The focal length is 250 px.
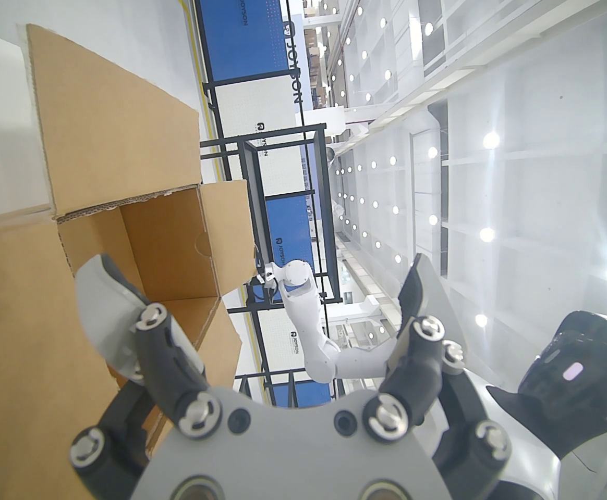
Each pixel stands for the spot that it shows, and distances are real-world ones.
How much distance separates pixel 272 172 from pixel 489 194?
3582mm

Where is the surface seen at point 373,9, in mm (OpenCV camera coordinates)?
(1709, -5807, 5680)

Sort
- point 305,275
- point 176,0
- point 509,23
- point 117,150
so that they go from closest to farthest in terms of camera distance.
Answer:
point 117,150 → point 305,275 → point 176,0 → point 509,23

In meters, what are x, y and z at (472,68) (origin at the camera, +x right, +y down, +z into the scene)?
(2.831, -3.028, 3.999)

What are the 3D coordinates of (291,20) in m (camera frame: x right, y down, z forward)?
(-0.131, -2.561, 2.621)

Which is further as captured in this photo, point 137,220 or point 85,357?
point 137,220

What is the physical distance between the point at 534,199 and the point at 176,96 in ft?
15.139

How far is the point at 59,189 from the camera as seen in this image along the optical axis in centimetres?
15.0

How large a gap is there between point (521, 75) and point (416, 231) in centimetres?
324.3

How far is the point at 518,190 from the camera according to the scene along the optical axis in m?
3.639

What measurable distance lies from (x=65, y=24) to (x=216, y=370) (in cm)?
163.8

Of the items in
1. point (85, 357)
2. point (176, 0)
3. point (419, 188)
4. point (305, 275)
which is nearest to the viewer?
point (85, 357)

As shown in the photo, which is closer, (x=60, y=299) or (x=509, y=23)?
(x=60, y=299)

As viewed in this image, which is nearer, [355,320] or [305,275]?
[305,275]

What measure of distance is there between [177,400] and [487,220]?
16.979 feet

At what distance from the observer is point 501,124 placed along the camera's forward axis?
3.729 meters

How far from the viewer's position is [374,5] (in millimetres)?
5614

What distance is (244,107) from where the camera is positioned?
2940mm

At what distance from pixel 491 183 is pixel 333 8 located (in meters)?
6.196

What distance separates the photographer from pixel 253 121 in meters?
2.998

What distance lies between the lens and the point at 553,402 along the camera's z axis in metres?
0.419

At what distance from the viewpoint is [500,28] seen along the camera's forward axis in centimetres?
318.8

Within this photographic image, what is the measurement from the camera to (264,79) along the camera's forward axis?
2.853 meters
